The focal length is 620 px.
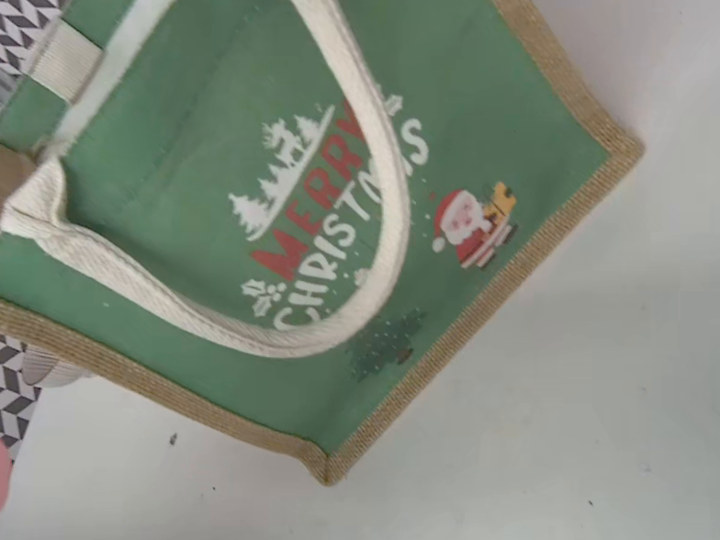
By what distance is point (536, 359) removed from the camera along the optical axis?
336 millimetres

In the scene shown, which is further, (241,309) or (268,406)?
(268,406)

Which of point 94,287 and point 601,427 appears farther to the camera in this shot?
point 601,427

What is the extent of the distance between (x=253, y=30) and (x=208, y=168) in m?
0.051

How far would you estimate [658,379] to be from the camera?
29.6 centimetres

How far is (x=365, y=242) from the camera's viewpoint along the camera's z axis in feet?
1.011

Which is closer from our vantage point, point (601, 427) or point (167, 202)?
point (167, 202)

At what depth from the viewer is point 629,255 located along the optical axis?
0.336 metres

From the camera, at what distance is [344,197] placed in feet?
0.948

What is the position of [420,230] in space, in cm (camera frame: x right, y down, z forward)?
(2.9, -1.8, 32.3)

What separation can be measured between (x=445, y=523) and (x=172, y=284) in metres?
0.182

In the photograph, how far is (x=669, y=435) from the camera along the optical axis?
0.282 meters

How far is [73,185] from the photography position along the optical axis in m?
0.215

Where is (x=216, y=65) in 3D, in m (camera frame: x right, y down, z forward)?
(-0.053, -0.069, 0.224)

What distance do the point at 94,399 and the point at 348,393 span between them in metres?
0.357

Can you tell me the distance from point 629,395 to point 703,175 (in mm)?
111

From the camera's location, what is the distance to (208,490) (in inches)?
17.22
